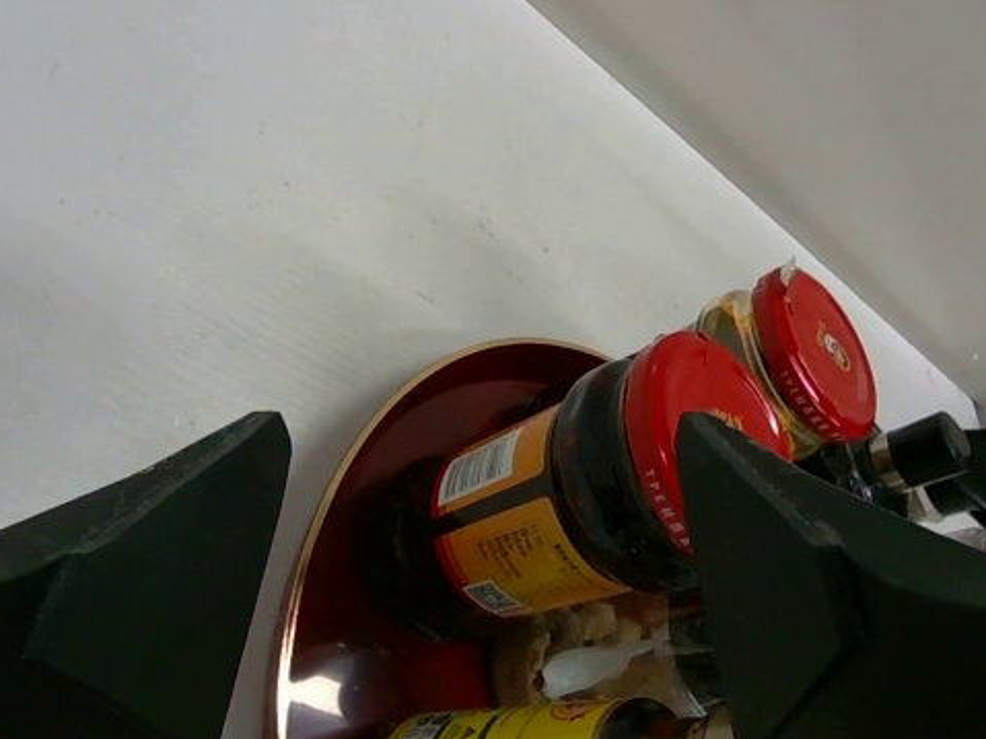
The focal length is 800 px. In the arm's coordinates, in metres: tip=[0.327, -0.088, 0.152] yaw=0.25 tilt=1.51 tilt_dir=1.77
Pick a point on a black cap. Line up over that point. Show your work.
Black cap: pixel (927, 451)
Going straight down, the gripper lands at: (168, 596)
Error right in the image ≈ 0.224 m
Error up in the image ≈ 0.070 m
Image right, in the arm's axes = (cos(yaw), sin(yaw)) = (cos(0.25), sin(0.25)) = (0.969, 0.247)
Image up, in the arm's axes = (-sin(yaw), cos(yaw)) = (-0.247, 0.969)
Move = error right × image right + error up × image up = 0.224 × (0.969, 0.247) + 0.070 × (-0.247, 0.969) = (0.200, 0.123) m
New position = tip + move = (0.327, -0.088) + (0.200, 0.123) = (0.527, 0.035) m
Distance to move = √(0.200² + 0.123²) = 0.235 m
Lined up before moving (within 0.02 m)? 0.235 ≥ 0.02, so no
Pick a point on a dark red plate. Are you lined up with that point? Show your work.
Dark red plate: pixel (350, 667)
Going straight down, the gripper lands at: (168, 596)
Error right in the image ≈ 0.060 m
Error up in the image ≈ -0.012 m
Image right, in the arm's axes = (cos(yaw), sin(yaw)) = (cos(0.25), sin(0.25)) = (0.969, 0.247)
Image up, in the arm's axes = (-sin(yaw), cos(yaw)) = (-0.247, 0.969)
Move = error right × image right + error up × image up = 0.060 × (0.969, 0.247) + (-0.012) × (-0.247, 0.969) = (0.061, 0.003) m
New position = tip + move = (0.327, -0.088) + (0.061, 0.003) = (0.388, -0.085) m
Distance to move = √(0.061² + 0.003²) = 0.061 m
Lined up (within 0.02 m)? 0.061 ≥ 0.02, so no
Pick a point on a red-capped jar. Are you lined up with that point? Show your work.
Red-capped jar: pixel (787, 328)
Going straight down, the gripper lands at: (168, 596)
Error right in the image ≈ 0.127 m
Error up in the image ≈ 0.082 m
Image right, in the arm's axes = (cos(yaw), sin(yaw)) = (cos(0.25), sin(0.25)) = (0.969, 0.247)
Image up, in the arm's axes = (-sin(yaw), cos(yaw)) = (-0.247, 0.969)
Move = error right × image right + error up × image up = 0.127 × (0.969, 0.247) + 0.082 × (-0.247, 0.969) = (0.103, 0.111) m
New position = tip + move = (0.327, -0.088) + (0.103, 0.111) = (0.430, 0.023) m
Distance to move = √(0.103² + 0.111²) = 0.151 m
Lined up (within 0.02 m)? 0.151 ≥ 0.02, so no
